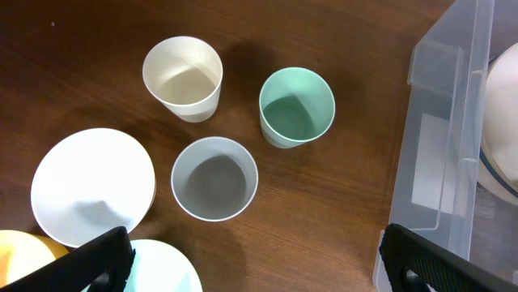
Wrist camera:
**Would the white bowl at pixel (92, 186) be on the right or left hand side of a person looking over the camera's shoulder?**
left

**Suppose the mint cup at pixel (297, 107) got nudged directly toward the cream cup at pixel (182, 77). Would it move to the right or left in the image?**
left

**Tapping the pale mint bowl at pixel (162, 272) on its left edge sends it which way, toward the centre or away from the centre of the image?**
toward the centre

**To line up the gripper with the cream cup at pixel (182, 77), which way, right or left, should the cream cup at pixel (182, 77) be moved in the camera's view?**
right

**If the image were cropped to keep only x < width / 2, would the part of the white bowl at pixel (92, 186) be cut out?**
no

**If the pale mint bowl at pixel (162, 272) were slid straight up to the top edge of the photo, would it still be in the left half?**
yes

